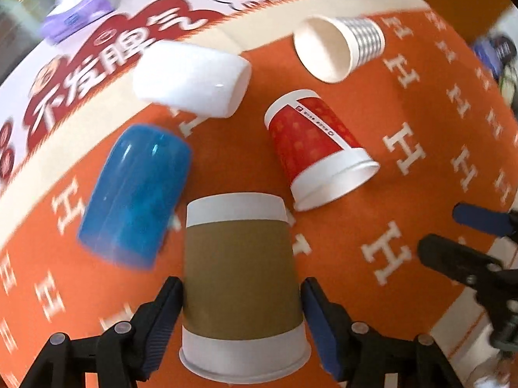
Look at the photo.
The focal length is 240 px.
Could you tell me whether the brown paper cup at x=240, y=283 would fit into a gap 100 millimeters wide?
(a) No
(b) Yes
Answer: b
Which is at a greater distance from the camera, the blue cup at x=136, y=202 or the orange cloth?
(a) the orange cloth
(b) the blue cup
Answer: a
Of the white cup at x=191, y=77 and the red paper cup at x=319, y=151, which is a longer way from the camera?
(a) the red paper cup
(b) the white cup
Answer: b
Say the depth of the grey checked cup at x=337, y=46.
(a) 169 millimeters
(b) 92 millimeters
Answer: a
